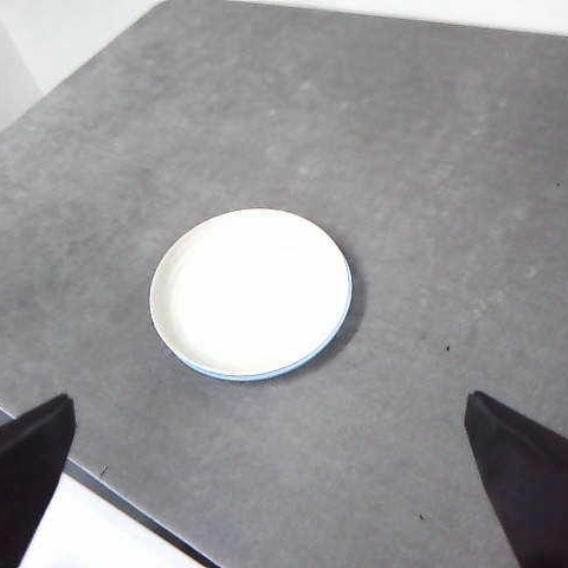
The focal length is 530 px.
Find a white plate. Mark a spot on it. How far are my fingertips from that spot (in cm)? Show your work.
Where the fingertips would meet: at (274, 410), depth ~ 12.3 cm
White plate: at (251, 290), depth ~ 56.2 cm
Forward = object depth - fingertip depth = 56.2 - 12.3 = 43.9 cm
Right of the fingertips ~ -2.0 cm
Down from the fingertips ~ -2.1 cm
Straight-line distance = sqrt(forward**2 + right**2 + down**2) = sqrt(43.9**2 + (-2.0)**2 + (-2.1)**2) = 44.0 cm
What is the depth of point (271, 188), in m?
0.660
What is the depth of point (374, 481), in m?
0.429
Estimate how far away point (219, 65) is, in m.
0.844
